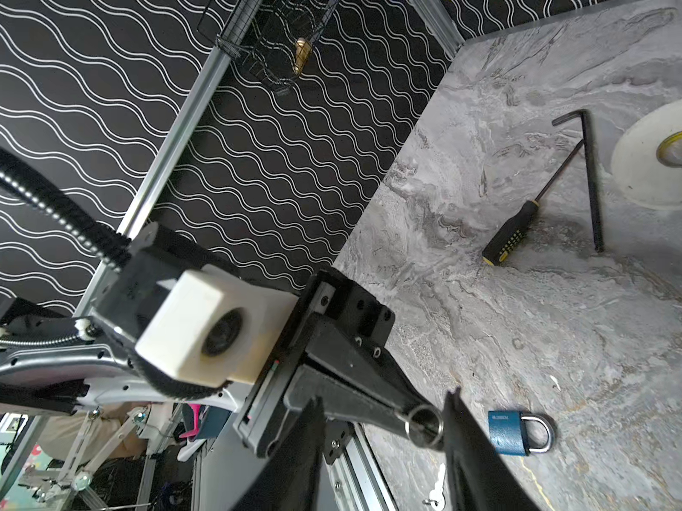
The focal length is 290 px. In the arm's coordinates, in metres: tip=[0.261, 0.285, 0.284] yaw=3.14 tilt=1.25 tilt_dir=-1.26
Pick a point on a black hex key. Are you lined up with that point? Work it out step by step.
Black hex key: at (590, 177)
Where the gripper would land if lowered vertically: (593, 455)
Gap right in the picture ≈ 0.105 m
Gap up in the picture ≈ 0.252 m
Picture right, in the arm's axes = (cos(yaw), sin(yaw)) = (cos(3.14), sin(3.14)) = (-1.000, 0.002)
Picture up, in the arm's axes = (-sin(yaw), cos(yaw)) = (-0.002, -1.000)
Move = gap right · picture right + gap up · picture up = 0.105 · (-1.000, 0.002) + 0.252 · (-0.002, -1.000) = (-0.106, -0.252) m
New position = tip + move = (0.261, 0.285) + (-0.106, -0.252) = (0.155, 0.033) m
Distance to move = √((-0.106)² + (-0.252)²) = 0.273 m
Lined up (within 0.02 m)? 0.273 ≥ 0.02, so no
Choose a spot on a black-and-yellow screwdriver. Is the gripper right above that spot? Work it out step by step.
Black-and-yellow screwdriver: at (512, 230)
Where the gripper would land if lowered vertically: (593, 455)
Gap right in the picture ≈ 0.007 m, ignoring height (the point only appears left of the landing spot because of the viewpoint)
Gap up in the picture ≈ 0.225 m
Picture right, in the arm's axes = (cos(yaw), sin(yaw)) = (cos(3.14), sin(3.14)) = (-1.000, 0.002)
Picture up, in the arm's axes = (-sin(yaw), cos(yaw)) = (-0.002, -1.000)
Move = gap right · picture right + gap up · picture up = 0.007 · (-1.000, 0.002) + 0.225 · (-0.002, -1.000) = (-0.007, -0.225) m
New position = tip + move = (0.261, 0.285) + (-0.007, -0.225) = (0.254, 0.060) m
Distance to move = √((-0.007)² + (-0.225)²) = 0.225 m
Lined up (within 0.02 m)? 0.225 ≥ 0.02, so no
